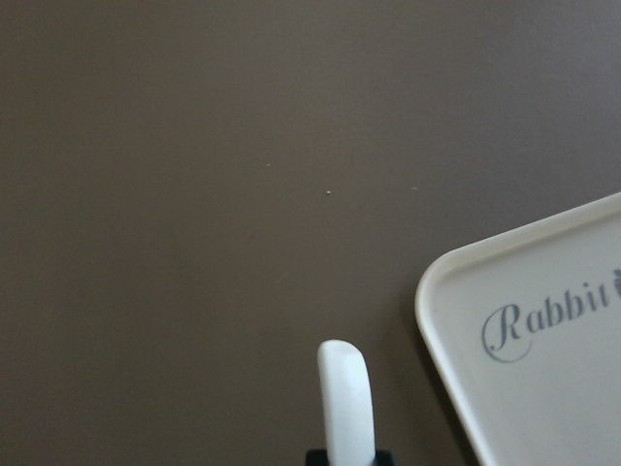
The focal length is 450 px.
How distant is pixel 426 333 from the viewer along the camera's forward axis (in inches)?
9.02

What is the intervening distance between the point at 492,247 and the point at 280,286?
4.67 inches

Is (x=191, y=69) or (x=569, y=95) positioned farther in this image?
(x=191, y=69)

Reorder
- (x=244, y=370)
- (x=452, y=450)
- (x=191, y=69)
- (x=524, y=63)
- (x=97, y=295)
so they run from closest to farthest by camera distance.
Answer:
(x=452, y=450) < (x=244, y=370) < (x=97, y=295) < (x=524, y=63) < (x=191, y=69)

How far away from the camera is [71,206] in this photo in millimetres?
285

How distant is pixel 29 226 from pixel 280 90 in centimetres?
18.3

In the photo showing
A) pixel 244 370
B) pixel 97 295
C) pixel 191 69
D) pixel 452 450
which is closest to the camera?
pixel 452 450

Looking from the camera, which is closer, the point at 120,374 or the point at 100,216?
the point at 120,374

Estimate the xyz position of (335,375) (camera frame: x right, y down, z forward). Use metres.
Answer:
(0.008, 0.049, 0.152)

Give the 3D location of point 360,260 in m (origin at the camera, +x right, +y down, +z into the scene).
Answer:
(0.028, 0.017, 0.257)

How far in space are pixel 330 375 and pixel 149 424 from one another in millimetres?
134

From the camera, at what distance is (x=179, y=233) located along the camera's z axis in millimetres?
273

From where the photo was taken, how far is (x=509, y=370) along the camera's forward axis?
0.23 metres

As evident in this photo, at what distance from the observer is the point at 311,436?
0.23 m

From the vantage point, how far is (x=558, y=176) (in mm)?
264

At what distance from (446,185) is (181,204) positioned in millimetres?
162

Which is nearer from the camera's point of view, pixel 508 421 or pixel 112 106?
pixel 508 421

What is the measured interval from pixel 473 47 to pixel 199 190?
8.09 inches

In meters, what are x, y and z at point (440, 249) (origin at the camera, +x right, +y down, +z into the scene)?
(0.073, 0.010, 0.255)

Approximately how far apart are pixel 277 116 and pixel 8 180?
18.3 cm

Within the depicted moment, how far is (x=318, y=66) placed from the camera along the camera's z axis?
12.09 inches

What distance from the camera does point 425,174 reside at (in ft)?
0.89

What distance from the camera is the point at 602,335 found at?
0.755ft
